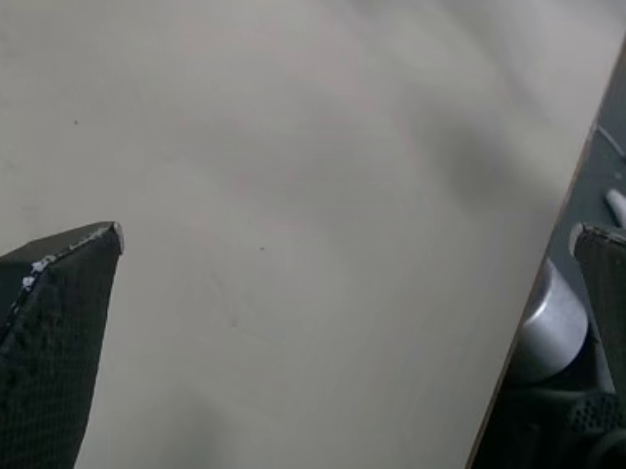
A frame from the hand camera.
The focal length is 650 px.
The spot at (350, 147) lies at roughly 18.4 cm from the camera.
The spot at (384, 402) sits 15.5 cm from the camera.
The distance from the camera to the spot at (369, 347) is 15.9 cm.
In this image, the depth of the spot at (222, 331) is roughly 13.8 cm.
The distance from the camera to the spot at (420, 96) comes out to 21.2 cm.
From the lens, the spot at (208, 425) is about 12.9 cm away.
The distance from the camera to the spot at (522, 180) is 22.6 cm.
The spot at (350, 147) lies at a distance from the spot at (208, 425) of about 8.9 cm.
